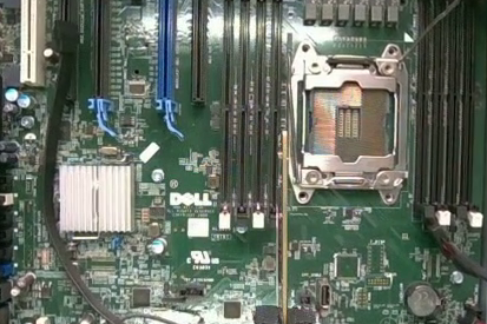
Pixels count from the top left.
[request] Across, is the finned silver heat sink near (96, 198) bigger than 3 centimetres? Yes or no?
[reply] yes
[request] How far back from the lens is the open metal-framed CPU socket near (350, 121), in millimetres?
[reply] It's 298 millimetres away.
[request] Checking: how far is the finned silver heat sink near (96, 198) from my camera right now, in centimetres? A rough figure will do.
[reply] About 29 centimetres.
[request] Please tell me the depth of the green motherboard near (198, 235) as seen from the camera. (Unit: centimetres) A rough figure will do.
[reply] Roughly 30 centimetres from the viewpoint.
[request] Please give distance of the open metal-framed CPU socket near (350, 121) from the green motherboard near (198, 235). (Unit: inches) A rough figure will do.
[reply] 5 inches
